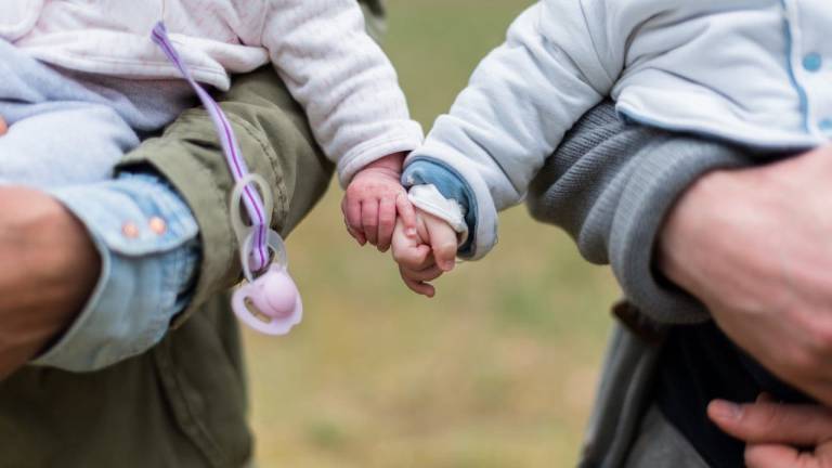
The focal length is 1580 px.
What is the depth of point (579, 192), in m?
0.962
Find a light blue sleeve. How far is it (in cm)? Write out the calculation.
Position in the image: (128, 270)
Endpoints: (100, 367), (154, 177)
Span in pixels = √((154 − 100)² + (367 − 177)²) = 198 px
Real span ≈ 10.4 cm
Depth = focal length × real span ÷ span in pixels = 1580 × 10.4 ÷ 198 = 83.0 cm
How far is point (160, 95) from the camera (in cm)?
100.4
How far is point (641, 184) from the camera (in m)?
0.877
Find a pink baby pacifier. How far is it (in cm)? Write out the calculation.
Position in the image: (271, 285)
Endpoints: (244, 179), (276, 334)
Span in pixels = √((276 − 244)² + (334 − 179)²) = 158 px
Real span ≈ 9.1 cm
Depth = focal length × real span ÷ span in pixels = 1580 × 9.1 ÷ 158 = 91.0 cm
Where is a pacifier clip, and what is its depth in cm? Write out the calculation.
Position in the image: (256, 236)
Endpoints: (160, 22), (284, 334)
Span in pixels = √((284 − 160)² + (334 − 22)²) = 336 px
Real span ≈ 19.3 cm
Depth = focal length × real span ÷ span in pixels = 1580 × 19.3 ÷ 336 = 90.8 cm
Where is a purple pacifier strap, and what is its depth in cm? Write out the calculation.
Position in the image: (226, 147)
Endpoints: (159, 22), (268, 262)
Span in pixels = √((268 − 159)² + (262 − 22)²) = 264 px
Real span ≈ 15.1 cm
Depth = focal length × real span ÷ span in pixels = 1580 × 15.1 ÷ 264 = 90.4 cm
